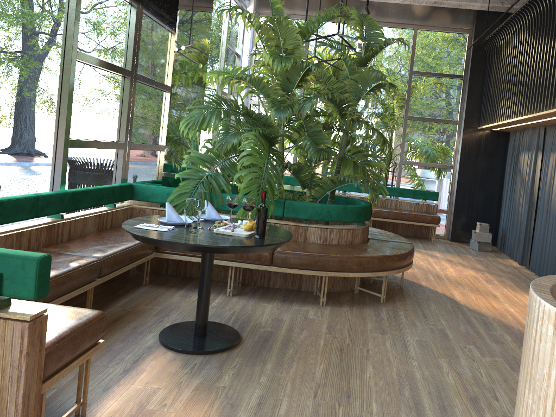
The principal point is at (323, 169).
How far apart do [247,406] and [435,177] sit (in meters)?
6.84

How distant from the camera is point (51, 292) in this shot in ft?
8.93

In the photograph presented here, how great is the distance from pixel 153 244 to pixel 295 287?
2.07 m

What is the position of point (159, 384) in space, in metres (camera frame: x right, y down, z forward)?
(-0.88, 1.15, 2.59)

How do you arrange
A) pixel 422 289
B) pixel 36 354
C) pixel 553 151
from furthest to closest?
1. pixel 553 151
2. pixel 422 289
3. pixel 36 354

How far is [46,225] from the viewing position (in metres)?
3.72

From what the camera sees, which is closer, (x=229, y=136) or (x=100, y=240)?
(x=100, y=240)

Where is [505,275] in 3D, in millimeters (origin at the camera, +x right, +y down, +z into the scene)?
(2356, 1360, 6242)

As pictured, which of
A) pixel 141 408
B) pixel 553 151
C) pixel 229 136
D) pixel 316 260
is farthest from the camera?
pixel 553 151

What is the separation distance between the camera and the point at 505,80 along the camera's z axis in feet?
23.7

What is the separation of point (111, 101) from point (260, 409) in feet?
10.5

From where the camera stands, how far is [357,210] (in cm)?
472

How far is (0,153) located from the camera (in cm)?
316

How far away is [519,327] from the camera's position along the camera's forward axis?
4170 millimetres

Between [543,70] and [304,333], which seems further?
[543,70]

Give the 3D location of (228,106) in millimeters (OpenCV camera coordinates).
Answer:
(-999, -663, 5055)

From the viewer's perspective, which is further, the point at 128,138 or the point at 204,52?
the point at 204,52

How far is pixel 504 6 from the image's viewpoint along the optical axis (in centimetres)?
778

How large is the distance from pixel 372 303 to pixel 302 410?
201 cm

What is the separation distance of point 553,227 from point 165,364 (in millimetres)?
5015

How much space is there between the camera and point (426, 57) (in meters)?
8.72

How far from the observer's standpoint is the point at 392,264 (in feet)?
14.4

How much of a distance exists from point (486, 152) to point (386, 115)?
1.88 m
